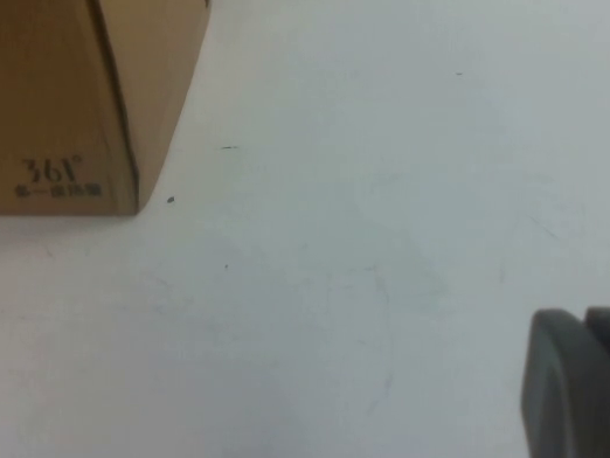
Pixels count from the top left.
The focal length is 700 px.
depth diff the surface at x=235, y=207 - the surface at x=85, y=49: 2.6 in
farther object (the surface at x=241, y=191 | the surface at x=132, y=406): the surface at x=241, y=191
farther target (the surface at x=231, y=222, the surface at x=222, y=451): the surface at x=231, y=222
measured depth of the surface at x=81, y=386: 10.0 in
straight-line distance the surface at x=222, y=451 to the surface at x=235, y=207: 4.8 in
